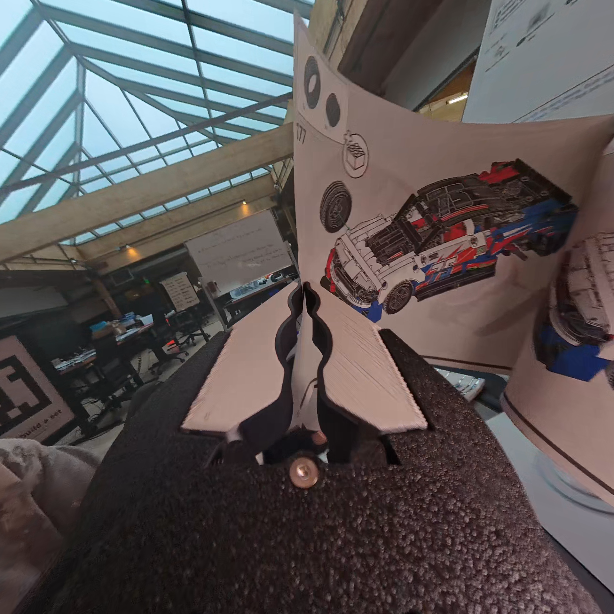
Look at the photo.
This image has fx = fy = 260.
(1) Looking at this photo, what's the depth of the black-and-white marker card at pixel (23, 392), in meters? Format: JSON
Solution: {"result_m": 0.634}
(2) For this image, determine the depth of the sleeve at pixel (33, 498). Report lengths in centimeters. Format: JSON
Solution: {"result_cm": 27.8}
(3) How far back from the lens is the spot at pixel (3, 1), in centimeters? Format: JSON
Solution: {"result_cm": 324.8}
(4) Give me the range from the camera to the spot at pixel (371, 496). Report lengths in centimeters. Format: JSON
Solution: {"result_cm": 4.8}
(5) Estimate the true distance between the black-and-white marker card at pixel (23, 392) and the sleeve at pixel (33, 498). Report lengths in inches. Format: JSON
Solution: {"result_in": 21.2}
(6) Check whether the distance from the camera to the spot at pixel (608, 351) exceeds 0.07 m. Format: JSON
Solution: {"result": true}
